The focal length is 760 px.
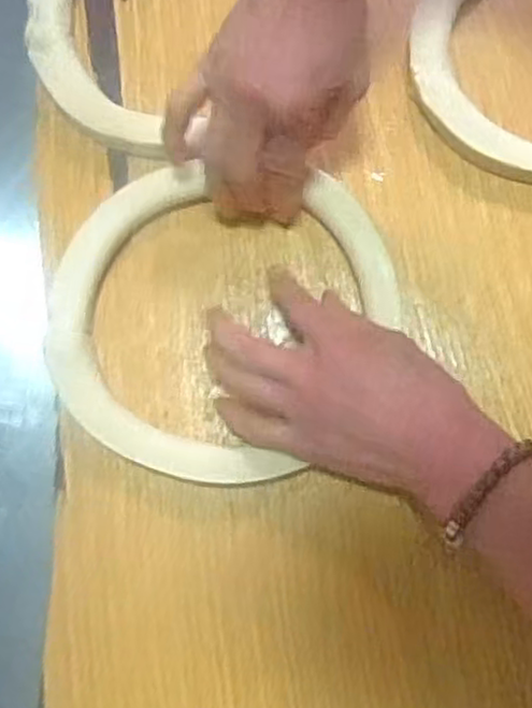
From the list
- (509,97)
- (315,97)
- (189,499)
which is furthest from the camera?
(509,97)

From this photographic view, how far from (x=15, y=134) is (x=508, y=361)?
13.65 inches

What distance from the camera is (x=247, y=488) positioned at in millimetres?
420

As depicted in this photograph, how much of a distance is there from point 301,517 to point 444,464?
98mm

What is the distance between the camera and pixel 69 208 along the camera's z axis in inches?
18.76

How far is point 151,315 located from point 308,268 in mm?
98

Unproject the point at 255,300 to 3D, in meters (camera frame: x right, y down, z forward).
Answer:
(-0.006, -0.033, 0.451)

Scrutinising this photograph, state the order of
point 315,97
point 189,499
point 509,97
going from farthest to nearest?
point 509,97 > point 189,499 > point 315,97

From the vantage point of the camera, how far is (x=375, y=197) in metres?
0.454

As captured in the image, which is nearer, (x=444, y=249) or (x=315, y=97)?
(x=315, y=97)

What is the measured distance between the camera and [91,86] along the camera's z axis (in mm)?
458

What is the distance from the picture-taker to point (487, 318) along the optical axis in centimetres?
43.9

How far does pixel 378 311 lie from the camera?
0.443 metres

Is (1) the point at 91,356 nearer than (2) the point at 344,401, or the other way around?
(2) the point at 344,401

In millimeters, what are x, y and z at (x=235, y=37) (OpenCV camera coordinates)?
(-15, -164, 380)

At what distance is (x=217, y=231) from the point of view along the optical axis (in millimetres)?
455

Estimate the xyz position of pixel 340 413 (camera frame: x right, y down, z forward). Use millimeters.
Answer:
(38, 29, 386)

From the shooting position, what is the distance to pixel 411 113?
46.4 cm

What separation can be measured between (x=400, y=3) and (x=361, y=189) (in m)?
0.137

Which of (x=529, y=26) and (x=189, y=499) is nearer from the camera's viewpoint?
(x=189, y=499)

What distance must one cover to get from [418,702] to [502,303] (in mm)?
225

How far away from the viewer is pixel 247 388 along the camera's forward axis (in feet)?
1.333

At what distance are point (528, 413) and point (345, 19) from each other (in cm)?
23.5
